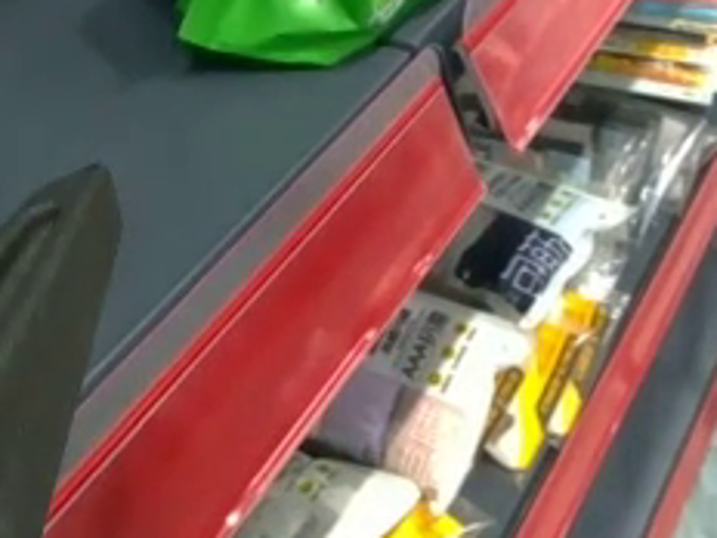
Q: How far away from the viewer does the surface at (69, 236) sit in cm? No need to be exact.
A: about 11 cm
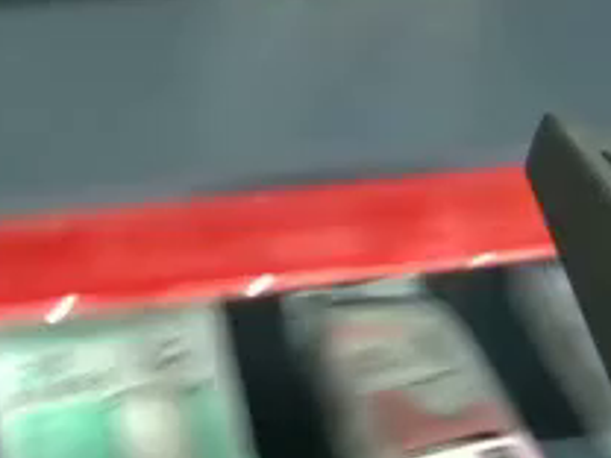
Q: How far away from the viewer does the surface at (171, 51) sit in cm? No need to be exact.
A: about 43 cm
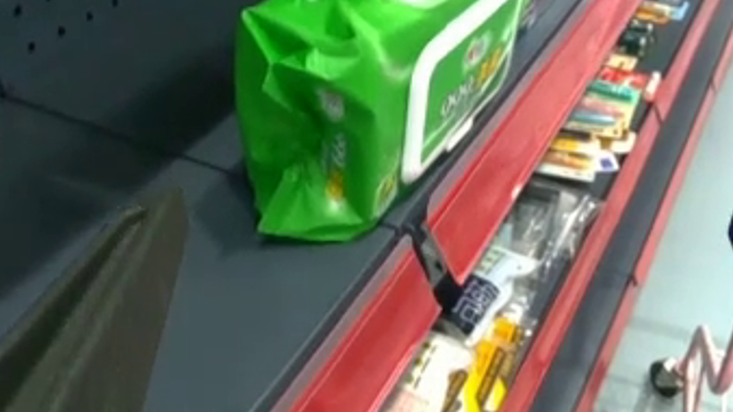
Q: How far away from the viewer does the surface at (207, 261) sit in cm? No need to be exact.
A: about 34 cm
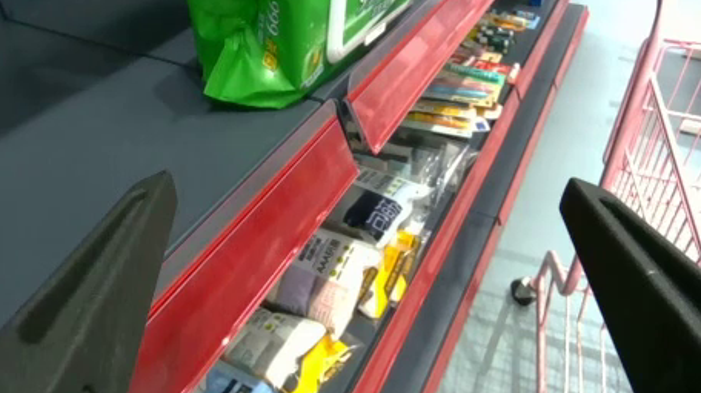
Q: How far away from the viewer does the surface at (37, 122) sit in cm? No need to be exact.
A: about 28 cm
